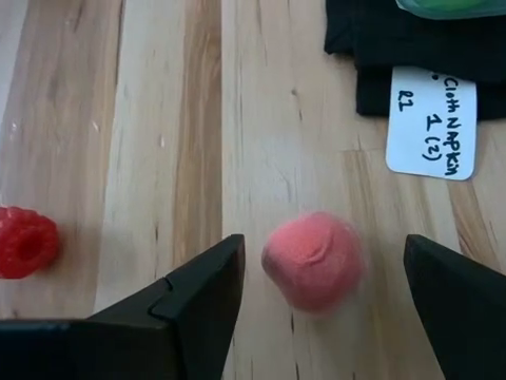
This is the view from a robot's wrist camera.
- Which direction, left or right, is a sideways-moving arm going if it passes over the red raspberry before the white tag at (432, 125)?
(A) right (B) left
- A
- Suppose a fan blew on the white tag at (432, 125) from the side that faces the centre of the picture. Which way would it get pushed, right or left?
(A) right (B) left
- A
